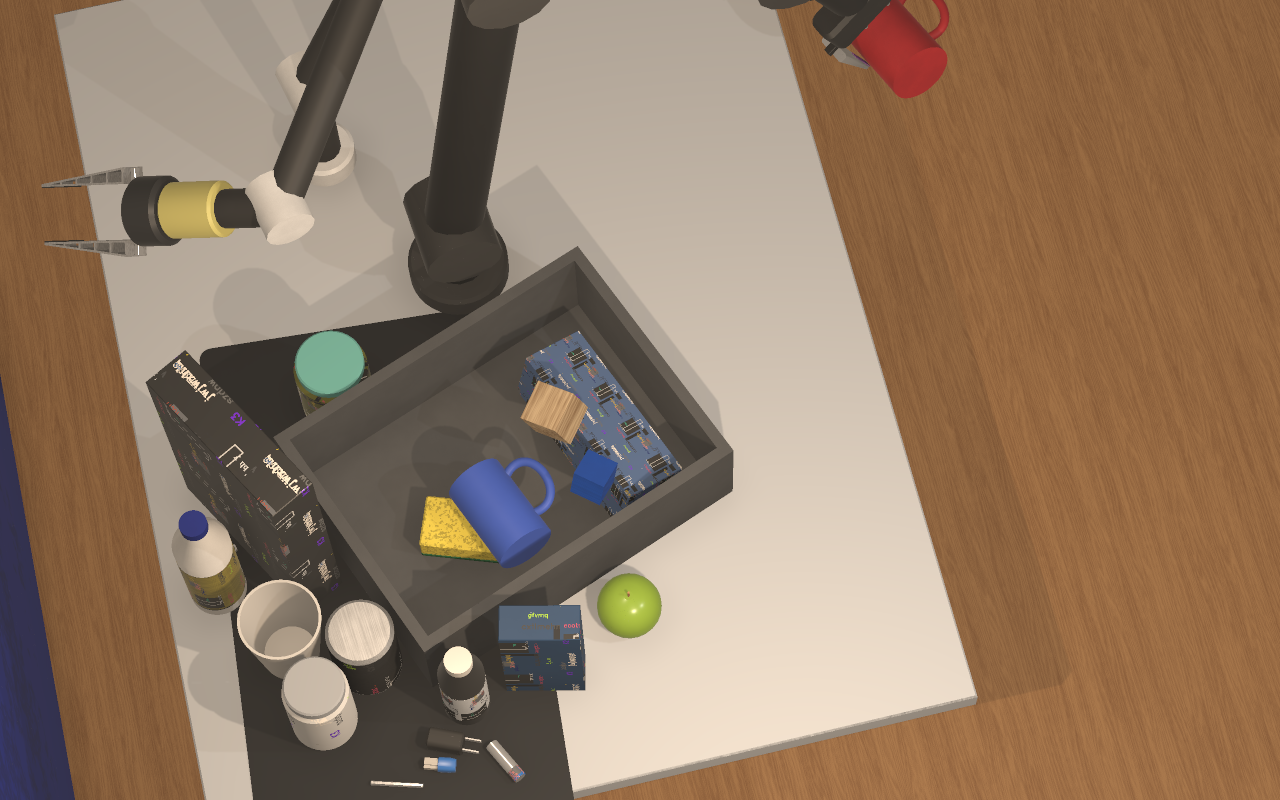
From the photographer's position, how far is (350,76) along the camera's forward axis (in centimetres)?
346.5

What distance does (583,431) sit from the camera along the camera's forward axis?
11.713 feet

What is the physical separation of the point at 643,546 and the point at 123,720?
918 millimetres

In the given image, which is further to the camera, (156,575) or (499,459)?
(156,575)

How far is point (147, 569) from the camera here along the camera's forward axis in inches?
167.79

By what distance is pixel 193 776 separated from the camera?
415.1 cm

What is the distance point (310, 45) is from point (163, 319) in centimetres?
37.9

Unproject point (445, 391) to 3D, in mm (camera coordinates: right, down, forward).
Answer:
(-220, -10, 3685)

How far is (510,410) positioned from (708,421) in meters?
0.259

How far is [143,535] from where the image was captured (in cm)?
428.0

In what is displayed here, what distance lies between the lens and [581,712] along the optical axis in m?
3.538

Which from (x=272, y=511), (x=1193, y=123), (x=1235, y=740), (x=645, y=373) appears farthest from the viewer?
(x=1193, y=123)

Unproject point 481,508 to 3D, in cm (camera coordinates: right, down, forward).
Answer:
(-17.2, 11.7, 352.9)

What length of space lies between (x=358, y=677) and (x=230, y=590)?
177mm

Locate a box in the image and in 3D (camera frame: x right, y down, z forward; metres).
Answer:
(542, 647), at (-0.102, 0.259, 3.412)

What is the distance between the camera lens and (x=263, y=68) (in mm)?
3855

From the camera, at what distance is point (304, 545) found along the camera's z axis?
3.434 metres

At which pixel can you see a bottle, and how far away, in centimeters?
[463,686], 342.9 centimeters

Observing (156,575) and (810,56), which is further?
(810,56)
